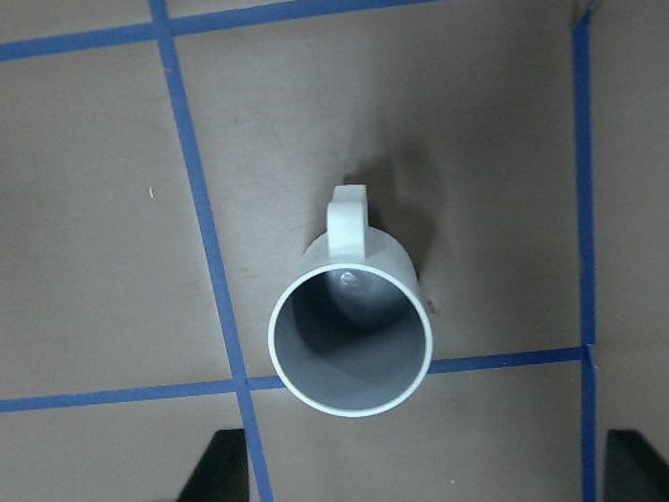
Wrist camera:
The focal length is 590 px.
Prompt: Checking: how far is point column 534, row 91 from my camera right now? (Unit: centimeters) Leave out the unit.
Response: 34.1

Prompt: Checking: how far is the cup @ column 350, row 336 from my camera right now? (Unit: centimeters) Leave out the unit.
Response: 38.6

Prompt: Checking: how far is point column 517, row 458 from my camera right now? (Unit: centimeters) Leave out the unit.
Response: 42.5

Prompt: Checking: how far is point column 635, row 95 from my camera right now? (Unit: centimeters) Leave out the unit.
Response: 33.6

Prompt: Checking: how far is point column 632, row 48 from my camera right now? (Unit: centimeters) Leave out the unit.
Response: 32.8

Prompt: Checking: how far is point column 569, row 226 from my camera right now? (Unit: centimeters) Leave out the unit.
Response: 36.6

